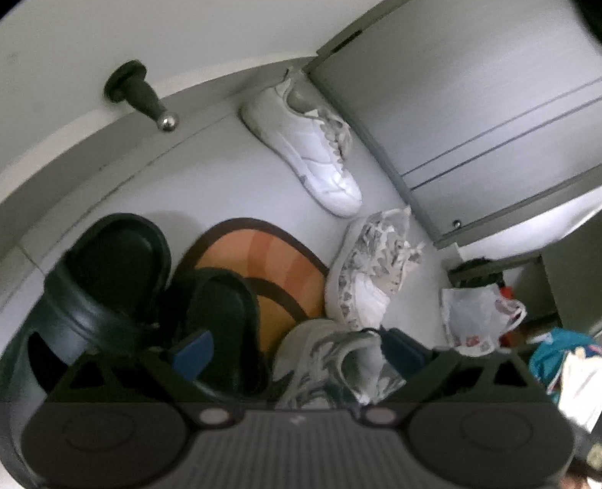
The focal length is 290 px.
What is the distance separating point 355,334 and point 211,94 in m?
0.377

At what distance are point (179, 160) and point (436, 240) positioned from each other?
2.794 feet

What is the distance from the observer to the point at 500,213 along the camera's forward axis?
0.750 m

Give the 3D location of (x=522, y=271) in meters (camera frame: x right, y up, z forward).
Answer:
(0.821, -0.079, 0.817)

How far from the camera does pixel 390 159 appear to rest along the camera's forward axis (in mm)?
807

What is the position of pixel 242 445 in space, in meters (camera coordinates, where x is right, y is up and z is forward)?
(-0.012, -0.042, 0.048)

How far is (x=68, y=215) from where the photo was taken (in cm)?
21.1

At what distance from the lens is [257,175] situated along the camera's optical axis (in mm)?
426

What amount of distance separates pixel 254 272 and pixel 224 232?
2.45 inches

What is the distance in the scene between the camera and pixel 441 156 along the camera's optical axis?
0.736 m

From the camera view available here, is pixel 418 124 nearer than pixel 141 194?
No

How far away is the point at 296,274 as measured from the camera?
15.70 inches

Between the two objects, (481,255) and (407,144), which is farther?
(481,255)

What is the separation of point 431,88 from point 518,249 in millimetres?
624

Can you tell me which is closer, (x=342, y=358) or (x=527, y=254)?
(x=342, y=358)

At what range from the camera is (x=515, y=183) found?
0.675 meters

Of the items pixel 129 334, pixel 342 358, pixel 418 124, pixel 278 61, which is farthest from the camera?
pixel 418 124

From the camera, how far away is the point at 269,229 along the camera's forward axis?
15.63 inches

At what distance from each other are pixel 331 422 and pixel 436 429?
0.082ft

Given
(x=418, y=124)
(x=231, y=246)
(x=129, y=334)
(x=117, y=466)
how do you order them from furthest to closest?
(x=418, y=124)
(x=231, y=246)
(x=129, y=334)
(x=117, y=466)

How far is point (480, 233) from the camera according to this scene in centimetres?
81.7

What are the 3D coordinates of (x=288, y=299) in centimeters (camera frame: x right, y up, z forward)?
(-1.6, -7.3, 37.2)

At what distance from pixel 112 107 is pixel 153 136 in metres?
0.129
